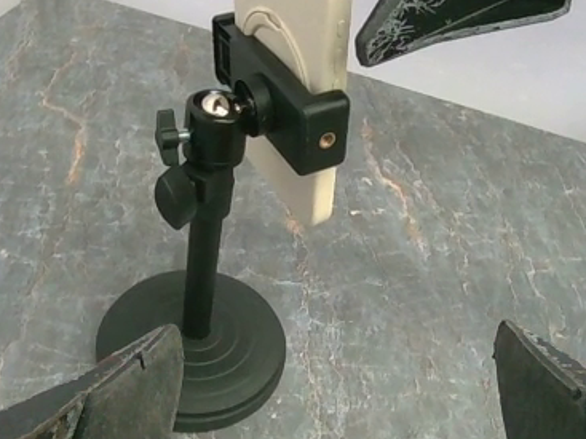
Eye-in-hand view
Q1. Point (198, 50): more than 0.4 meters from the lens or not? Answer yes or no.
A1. yes

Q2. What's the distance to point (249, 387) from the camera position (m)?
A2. roughly 0.359 meters

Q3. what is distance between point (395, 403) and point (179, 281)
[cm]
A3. roughly 15.7 centimeters

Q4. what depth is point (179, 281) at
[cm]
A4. roughly 40.4 centimeters

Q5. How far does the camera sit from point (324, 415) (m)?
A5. roughly 0.370 meters

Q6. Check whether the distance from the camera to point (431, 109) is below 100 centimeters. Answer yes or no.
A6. yes

